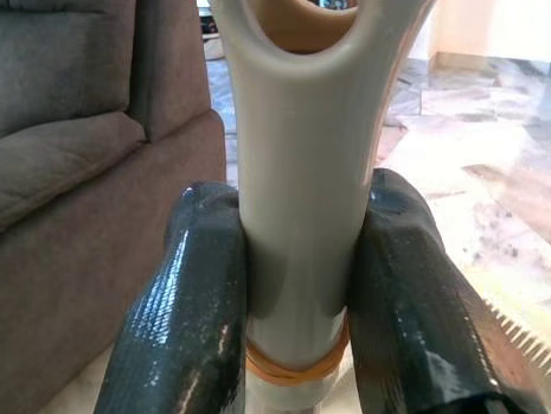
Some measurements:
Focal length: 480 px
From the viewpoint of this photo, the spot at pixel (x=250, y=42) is 0.061 m away.
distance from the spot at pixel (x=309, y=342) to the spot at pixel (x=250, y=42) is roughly 0.058 m
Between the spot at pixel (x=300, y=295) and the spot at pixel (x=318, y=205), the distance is 0.020 m.
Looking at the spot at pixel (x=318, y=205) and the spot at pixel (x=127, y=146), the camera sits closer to the spot at pixel (x=318, y=205).
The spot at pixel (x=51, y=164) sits 0.757 m from the camera.
